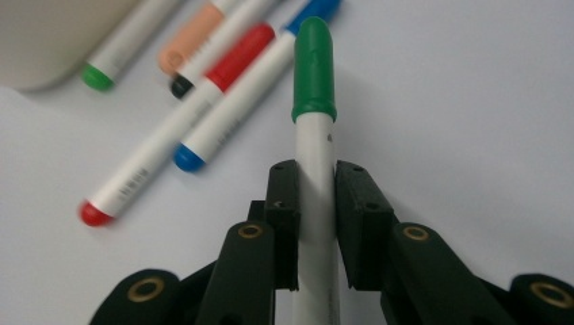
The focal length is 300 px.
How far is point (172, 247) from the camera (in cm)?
14.0
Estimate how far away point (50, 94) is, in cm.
18.0
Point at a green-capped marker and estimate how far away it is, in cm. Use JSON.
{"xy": [313, 44], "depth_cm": 12.1}
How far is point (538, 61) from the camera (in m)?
0.15
